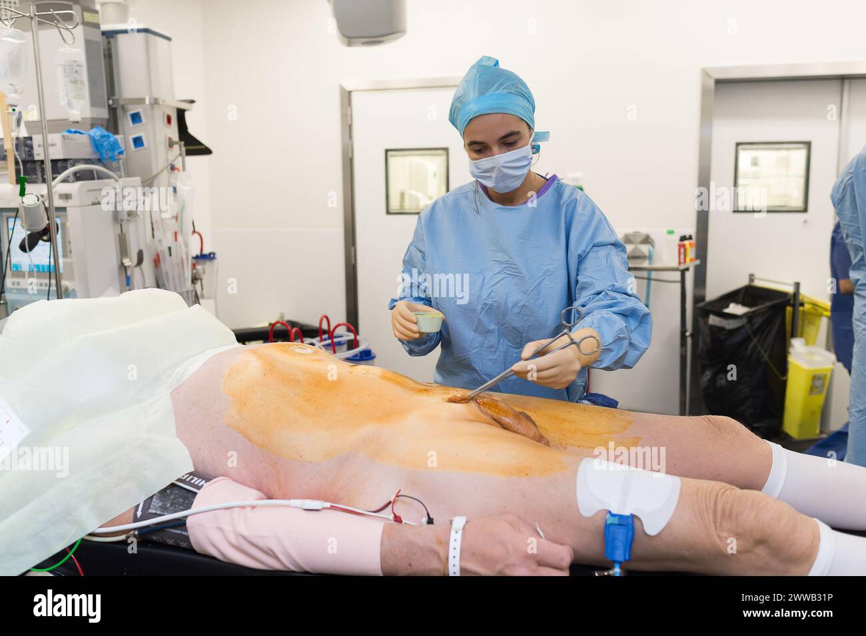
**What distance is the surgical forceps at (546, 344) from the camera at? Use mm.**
roughly 1921 mm

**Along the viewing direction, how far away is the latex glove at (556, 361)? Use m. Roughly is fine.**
roughly 1.91 m

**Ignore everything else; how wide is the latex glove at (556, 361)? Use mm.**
roughly 95 mm

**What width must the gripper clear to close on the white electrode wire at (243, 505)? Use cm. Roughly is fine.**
roughly 1 cm

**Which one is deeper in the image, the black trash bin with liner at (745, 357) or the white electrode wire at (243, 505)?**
the black trash bin with liner

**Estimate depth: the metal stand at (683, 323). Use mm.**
roughly 3670 mm

